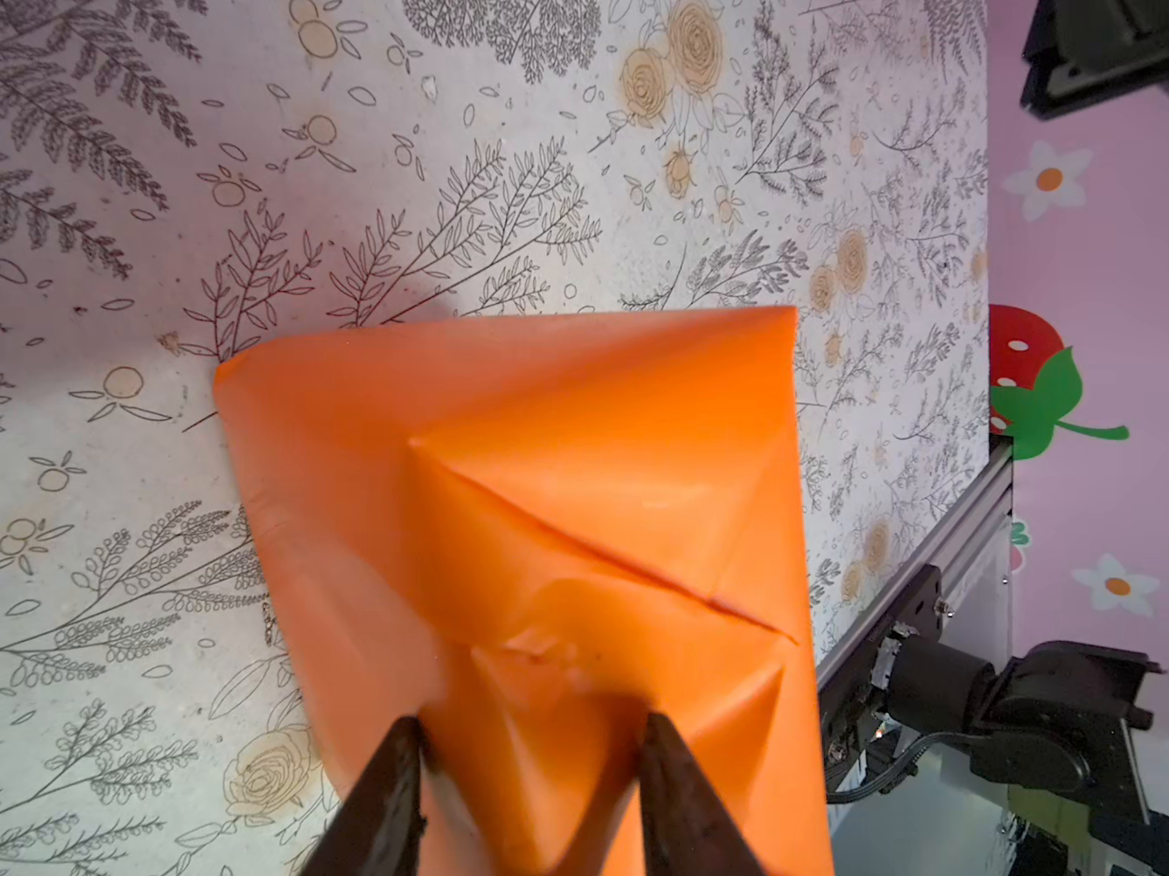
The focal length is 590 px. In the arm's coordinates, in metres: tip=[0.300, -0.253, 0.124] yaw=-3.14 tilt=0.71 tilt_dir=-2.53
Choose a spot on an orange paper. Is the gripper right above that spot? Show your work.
Orange paper: pixel (525, 491)
Going straight down, the gripper lands at: (527, 749)
Offset right in the picture ≈ -0.009 m
Offset up in the picture ≈ 0.042 m
Picture right, in the arm's axes = (cos(yaw), sin(yaw)) = (cos(-3.14), sin(-3.14)) = (-1.000, -0.002)
Picture up, in the arm's axes = (-sin(yaw), cos(yaw)) = (0.002, -1.000)
Move = offset right × picture right + offset up × picture up = -0.009 × (-1.000, -0.002) + 0.042 × (0.002, -1.000) = (0.009, -0.042) m
New position = tip + move = (0.300, -0.253) + (0.009, -0.042) = (0.309, -0.295) m
Distance to move = √(0.009² + (-0.042)²) = 0.043 m
Lined up (within 0.02 m)? 0.043 ≥ 0.02, so no
